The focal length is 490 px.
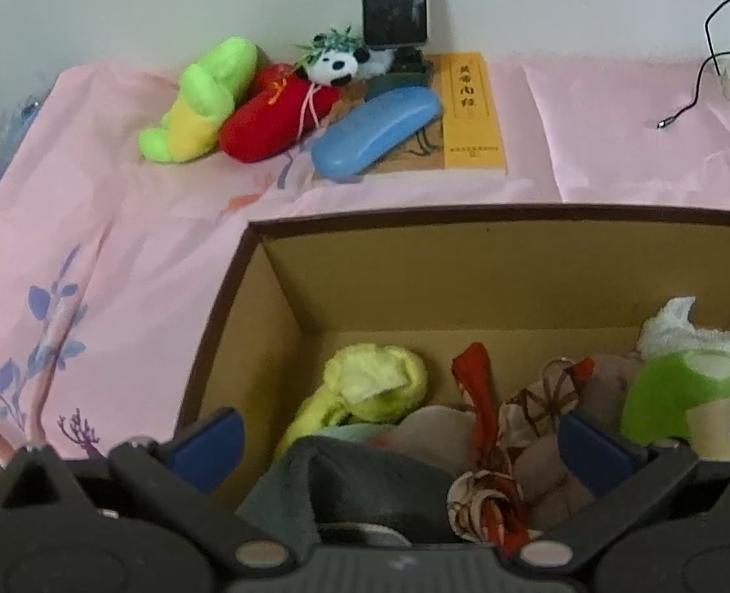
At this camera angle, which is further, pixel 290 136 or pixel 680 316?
pixel 290 136

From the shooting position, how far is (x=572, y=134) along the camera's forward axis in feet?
1.424

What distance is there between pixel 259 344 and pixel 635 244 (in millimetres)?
221

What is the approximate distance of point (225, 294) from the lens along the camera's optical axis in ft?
0.774

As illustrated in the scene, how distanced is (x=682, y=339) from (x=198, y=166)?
494 millimetres

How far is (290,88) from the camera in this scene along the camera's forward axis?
0.491m

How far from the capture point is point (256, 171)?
0.490 meters

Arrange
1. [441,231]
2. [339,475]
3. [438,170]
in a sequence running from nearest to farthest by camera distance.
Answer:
[339,475] → [441,231] → [438,170]

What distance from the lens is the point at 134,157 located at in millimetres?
527

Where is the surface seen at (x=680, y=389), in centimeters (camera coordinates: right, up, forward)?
(12.8, -3.9, 16.4)

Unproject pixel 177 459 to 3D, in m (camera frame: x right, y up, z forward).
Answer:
(-0.044, -0.037, 0.102)

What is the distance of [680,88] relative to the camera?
1.539ft

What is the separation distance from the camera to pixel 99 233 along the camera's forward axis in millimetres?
460

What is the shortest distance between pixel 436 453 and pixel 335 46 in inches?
17.52

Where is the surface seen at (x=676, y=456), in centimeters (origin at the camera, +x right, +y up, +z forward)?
(6.2, -3.3, 7.9)

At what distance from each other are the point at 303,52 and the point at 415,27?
0.174 metres

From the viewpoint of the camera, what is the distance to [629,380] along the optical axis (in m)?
0.217

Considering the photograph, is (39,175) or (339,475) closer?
(339,475)

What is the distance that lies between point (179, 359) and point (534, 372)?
26.3 centimetres

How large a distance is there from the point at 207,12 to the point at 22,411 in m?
0.512

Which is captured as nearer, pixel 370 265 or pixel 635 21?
pixel 370 265

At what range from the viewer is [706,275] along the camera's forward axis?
0.247 m

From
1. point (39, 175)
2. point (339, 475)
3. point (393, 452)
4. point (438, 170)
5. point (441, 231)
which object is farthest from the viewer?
point (39, 175)
